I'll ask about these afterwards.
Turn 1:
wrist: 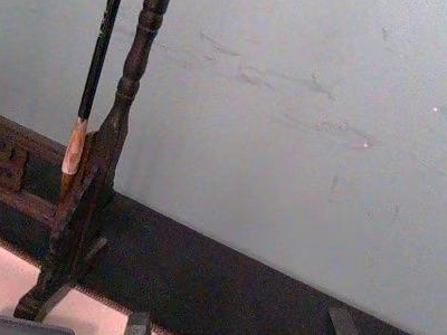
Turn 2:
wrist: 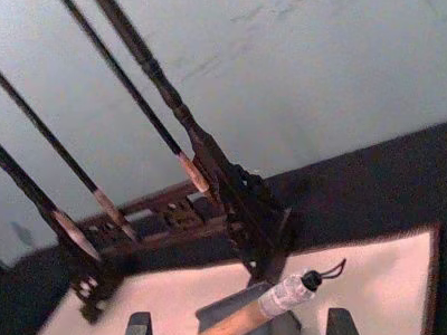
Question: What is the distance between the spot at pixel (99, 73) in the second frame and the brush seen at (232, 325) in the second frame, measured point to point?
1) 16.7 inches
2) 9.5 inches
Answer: 1

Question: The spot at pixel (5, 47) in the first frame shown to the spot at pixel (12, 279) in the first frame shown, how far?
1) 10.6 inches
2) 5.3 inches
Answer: 1

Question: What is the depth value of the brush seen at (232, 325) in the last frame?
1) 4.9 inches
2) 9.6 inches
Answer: 2

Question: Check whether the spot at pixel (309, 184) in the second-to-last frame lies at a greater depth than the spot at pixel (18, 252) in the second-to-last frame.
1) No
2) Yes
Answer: 2

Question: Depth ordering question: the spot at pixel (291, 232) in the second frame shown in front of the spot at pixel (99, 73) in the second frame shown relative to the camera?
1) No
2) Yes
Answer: 2

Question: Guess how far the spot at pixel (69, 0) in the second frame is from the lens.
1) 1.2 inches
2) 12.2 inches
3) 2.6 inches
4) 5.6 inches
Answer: 2

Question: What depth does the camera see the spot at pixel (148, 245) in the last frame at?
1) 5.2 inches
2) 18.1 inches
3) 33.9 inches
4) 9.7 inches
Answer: 2

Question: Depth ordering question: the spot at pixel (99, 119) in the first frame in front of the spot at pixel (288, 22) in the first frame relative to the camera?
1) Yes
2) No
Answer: 2

